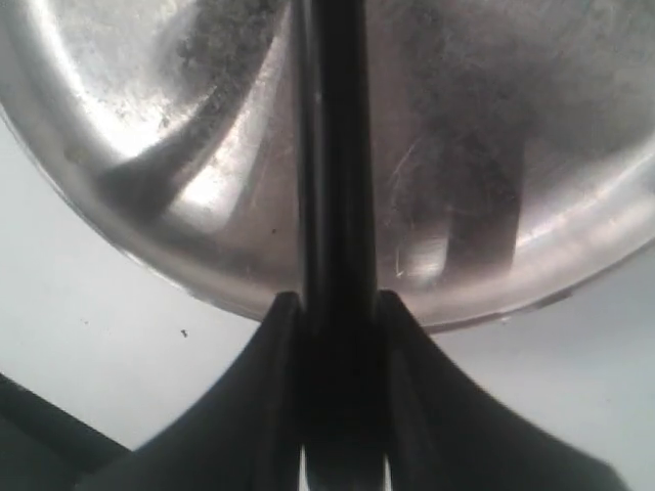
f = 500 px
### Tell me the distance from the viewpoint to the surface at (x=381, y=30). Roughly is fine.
roughly 15 cm

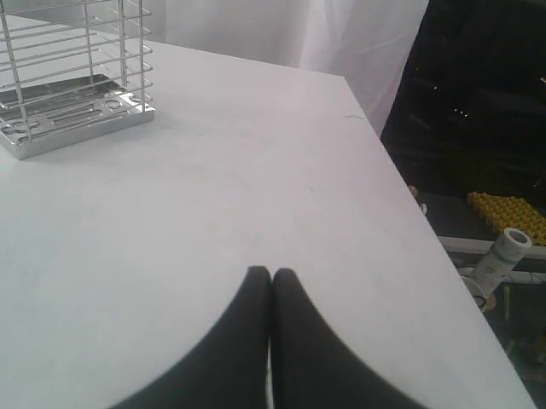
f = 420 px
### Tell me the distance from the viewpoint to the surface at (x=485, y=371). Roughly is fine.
roughly 30 cm

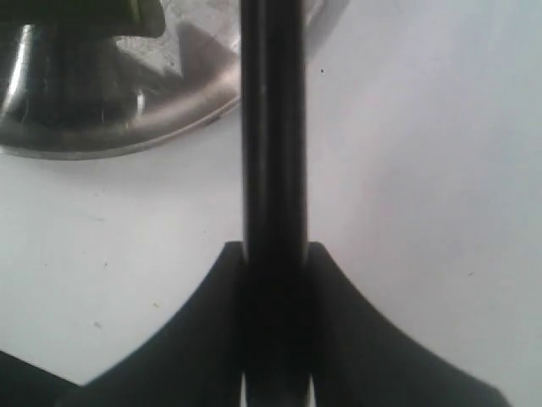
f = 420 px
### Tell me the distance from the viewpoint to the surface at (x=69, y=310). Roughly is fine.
roughly 22 cm

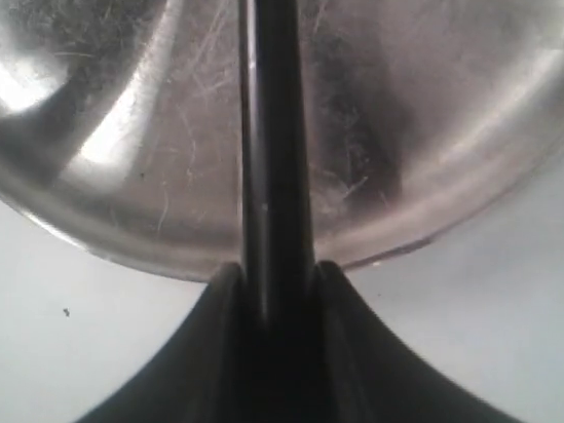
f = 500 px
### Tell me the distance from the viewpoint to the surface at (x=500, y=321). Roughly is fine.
roughly 17 cm

